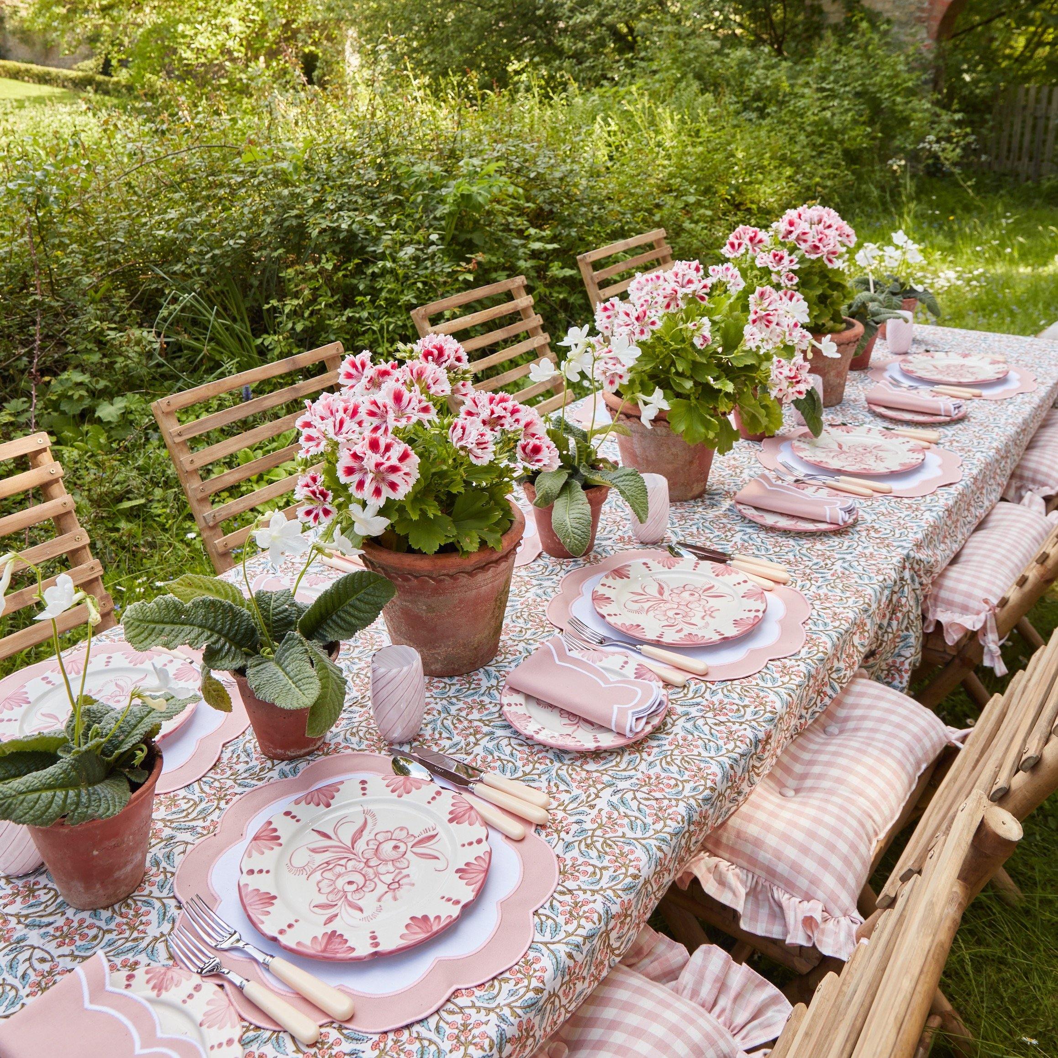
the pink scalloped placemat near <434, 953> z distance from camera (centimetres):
124.1
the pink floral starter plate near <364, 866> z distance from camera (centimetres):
131.7
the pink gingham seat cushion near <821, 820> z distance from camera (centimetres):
166.5
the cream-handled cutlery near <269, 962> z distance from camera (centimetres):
122.7
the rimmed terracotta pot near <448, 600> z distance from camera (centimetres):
155.9
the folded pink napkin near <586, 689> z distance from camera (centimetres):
154.4
